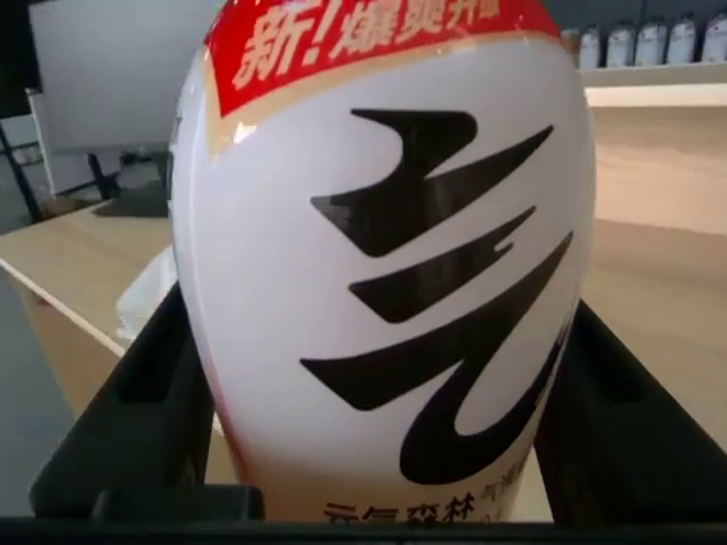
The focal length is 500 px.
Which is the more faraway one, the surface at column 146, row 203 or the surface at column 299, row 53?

surface at column 146, row 203

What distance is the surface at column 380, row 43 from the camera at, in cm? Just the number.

5.7

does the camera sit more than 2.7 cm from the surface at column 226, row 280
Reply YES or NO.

YES

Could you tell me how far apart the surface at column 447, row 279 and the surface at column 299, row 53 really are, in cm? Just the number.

3.3

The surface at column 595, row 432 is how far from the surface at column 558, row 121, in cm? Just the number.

4.7

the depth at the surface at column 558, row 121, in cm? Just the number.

6.4

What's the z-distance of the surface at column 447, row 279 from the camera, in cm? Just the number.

6.5

